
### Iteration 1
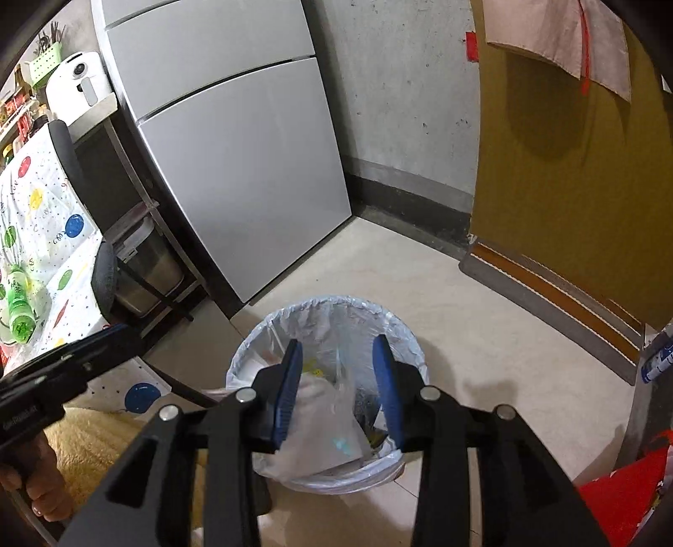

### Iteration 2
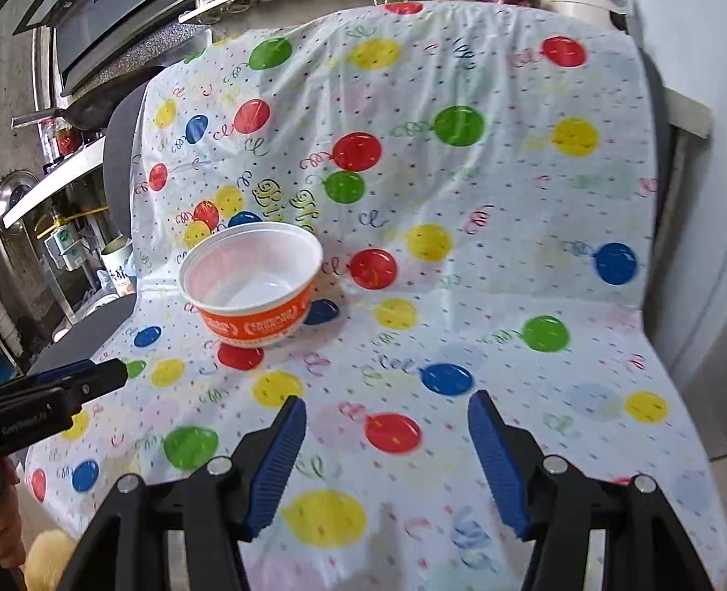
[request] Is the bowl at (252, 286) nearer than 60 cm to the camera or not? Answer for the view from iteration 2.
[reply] Yes.
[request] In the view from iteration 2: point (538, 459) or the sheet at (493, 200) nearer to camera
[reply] Point (538, 459).
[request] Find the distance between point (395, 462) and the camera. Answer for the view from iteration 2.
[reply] 20.4 cm.
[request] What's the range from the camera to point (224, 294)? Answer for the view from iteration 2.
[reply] 36.1 cm.
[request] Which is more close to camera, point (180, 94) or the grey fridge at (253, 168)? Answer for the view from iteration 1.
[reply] Point (180, 94).
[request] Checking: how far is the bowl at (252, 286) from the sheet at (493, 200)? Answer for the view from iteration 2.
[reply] 28.7 cm.
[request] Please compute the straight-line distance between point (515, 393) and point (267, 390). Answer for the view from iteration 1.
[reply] 60.7 cm.
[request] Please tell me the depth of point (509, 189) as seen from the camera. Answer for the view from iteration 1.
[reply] 48.1 cm.
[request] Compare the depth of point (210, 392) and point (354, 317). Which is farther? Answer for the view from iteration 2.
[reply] Point (354, 317).
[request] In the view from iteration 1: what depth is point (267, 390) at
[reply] 8.1 cm.
